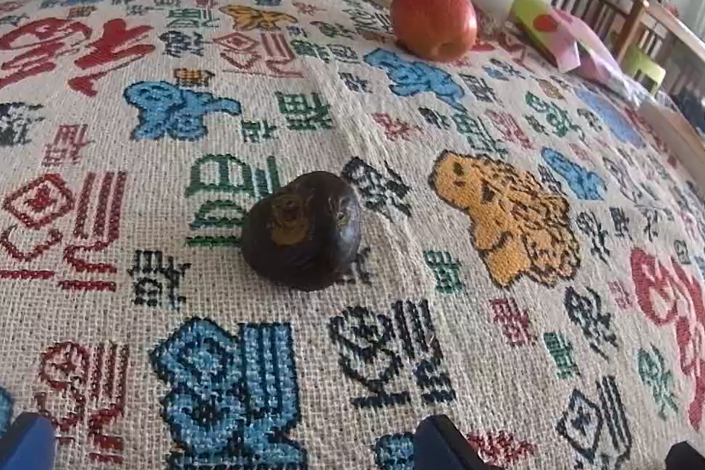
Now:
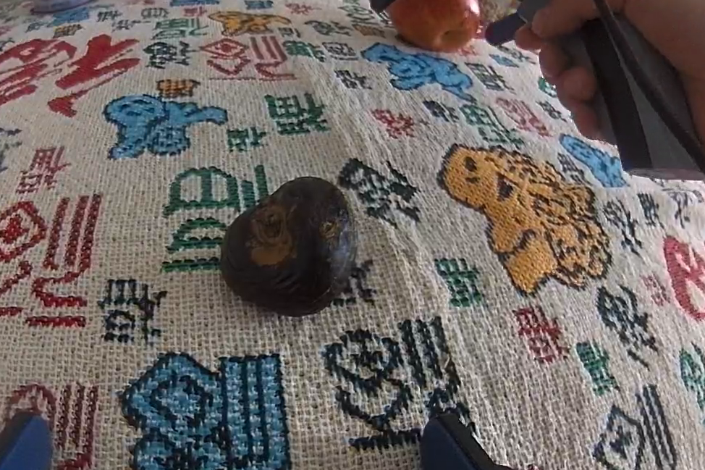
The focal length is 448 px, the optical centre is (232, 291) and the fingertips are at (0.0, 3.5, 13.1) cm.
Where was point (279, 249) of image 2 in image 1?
[296, 232]
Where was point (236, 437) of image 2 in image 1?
[254, 391]
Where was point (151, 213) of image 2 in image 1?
[174, 193]
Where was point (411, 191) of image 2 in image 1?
[404, 190]
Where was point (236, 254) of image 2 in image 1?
[257, 234]
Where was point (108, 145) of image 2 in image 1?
[129, 126]
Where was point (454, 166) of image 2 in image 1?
[444, 170]
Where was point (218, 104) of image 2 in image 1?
[231, 96]
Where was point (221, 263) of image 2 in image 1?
[240, 241]
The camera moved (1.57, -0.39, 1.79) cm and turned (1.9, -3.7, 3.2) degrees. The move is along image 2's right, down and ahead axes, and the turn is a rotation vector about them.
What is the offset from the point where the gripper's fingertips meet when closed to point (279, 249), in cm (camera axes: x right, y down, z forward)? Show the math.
Match in image 1: (296, 232)
Lens distortion: small
Without the rotation = (296, 232) rotated by (-1.9, 3.7, -3.2) degrees = (322, 242)
Disparity in x = 322 - 279 = 43 px
Pixels from centre = 322 - 232 = 90 px
Depth = (focal length * move right - pixels from centre * move ahead) / disparity = (448 * 1.57 - 90 * 1.79) / 43 = (703.36 - 161.1) / 43 = 542.26 / 43 = 12.6 cm
Right of the camera = (x - centre x) * depth / focal length = (279 - 232) * 12.6 / 448 = 1.3 cm
Down from the camera = (y - centre y) * depth / focal length = (249 - 291) * 12.6 / 448 = -1.2 cm
From the fingertips = (right, down, depth) - fingertips = (1.3, -1.2, 12.6) - (0.0, 3.5, 13.1) = (1.3, -4.7, -0.5) cm
Would the fingertips close on that exact spot? no
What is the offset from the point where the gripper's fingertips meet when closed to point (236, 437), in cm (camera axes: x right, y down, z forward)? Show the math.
Match in image 1: (254, 391)
Lens distortion: small
Without the rotation = (254, 391) rotated by (-1.9, 3.7, -3.2) degrees = (289, 405)
Disparity in x = 289 - 236 = 53 px
Pixels from centre = 289 - 232 = 57 px
Depth = (focal length * move right - pixels from centre * move ahead) / disparity = (448 * 1.57 - 57 * 1.79) / 53 = (703.36 - 102.03) / 53 = 601.33 / 53 = 11.3 cm
Right of the camera = (x - centre x) * depth / focal length = (236 - 232) * 11.3 / 448 = 0.1 cm
Down from the camera = (y - centre y) * depth / focal length = (437 - 291) * 11.3 / 448 = 3.7 cm
From the fingertips = (right, down, depth) - fingertips = (0.1, 3.7, 11.3) - (0.0, 3.5, 13.1) = (0.1, 0.2, -1.8) cm
Would the fingertips close on that exact spot? yes
